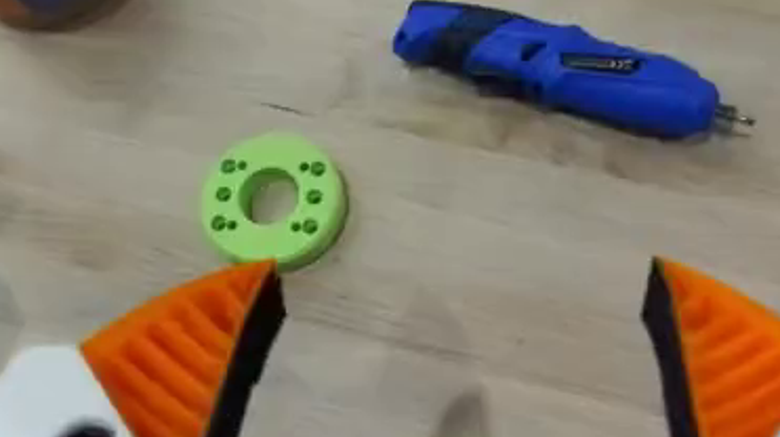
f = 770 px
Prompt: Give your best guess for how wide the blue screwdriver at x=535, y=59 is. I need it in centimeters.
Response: About 5.0 centimeters

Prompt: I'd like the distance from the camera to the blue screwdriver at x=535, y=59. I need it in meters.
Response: About 0.471 meters

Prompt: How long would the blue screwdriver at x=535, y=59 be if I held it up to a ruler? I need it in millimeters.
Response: About 229 millimeters

